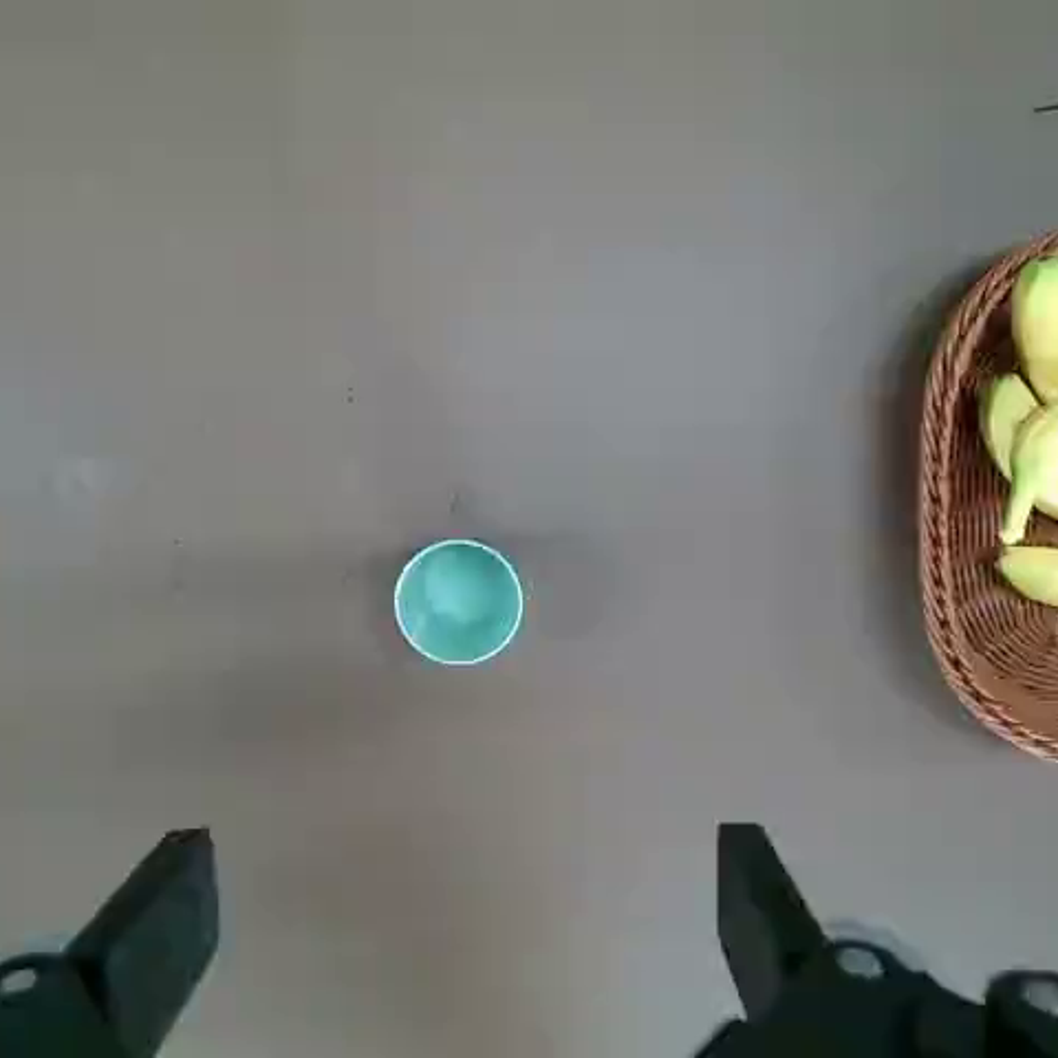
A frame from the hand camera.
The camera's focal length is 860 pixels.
<question>What gripper opening do I need for the green cup, in cm? Format: JSON</question>
<answer>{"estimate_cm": 8.5}</answer>
